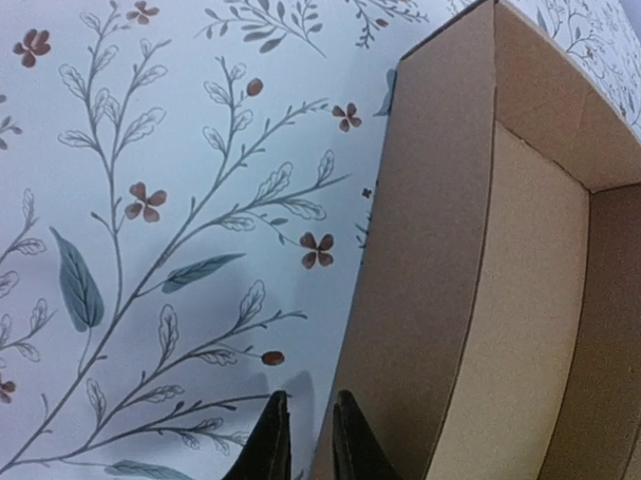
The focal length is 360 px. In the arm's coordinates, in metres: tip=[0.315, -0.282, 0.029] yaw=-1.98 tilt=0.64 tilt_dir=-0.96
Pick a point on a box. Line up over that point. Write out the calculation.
Box: at (496, 358)
Going straight down, the gripper lands at: (281, 376)
Error right in the image ≈ 0.108 m
Error up in the image ≈ -0.009 m (measured in the arm's xy plane; from this camera angle, the point appears above the landing spot)
Image right, in the arm's axes = (cos(yaw), sin(yaw)) = (cos(-1.98), sin(-1.98)) = (-0.398, -0.917)
Image up, in the arm's axes = (-sin(yaw), cos(yaw)) = (0.917, -0.398)
Move = error right × image right + error up × image up = 0.108 × (-0.398, -0.917) + (-0.009) × (0.917, -0.398) = (-0.051, -0.095) m
New position = tip + move = (0.315, -0.282) + (-0.051, -0.095) = (0.264, -0.377) m
Length of the move = √((-0.051)² + (-0.095)²) = 0.108 m
Already lined up (within 0.02 m)? 0.108 ≥ 0.02, so no
